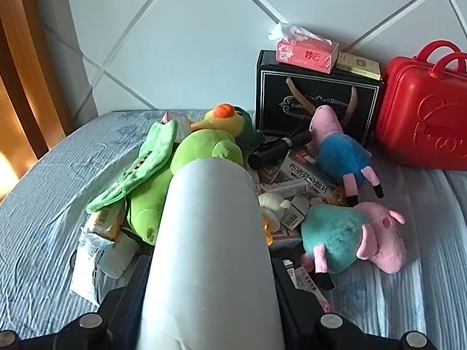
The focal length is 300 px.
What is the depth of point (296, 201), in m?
0.442
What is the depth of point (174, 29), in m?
0.658
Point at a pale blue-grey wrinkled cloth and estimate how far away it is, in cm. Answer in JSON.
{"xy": [449, 292], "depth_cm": 36.5}
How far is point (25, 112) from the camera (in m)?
0.739
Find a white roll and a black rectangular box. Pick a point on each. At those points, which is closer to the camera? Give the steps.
White roll: pixel (209, 347), depth ≈ 6.4 cm
Black rectangular box: pixel (279, 113), depth ≈ 64.4 cm
Comparison: 6.4 < 64.4
Closer to the camera: white roll
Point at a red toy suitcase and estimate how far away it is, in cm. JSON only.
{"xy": [438, 113], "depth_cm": 46.0}
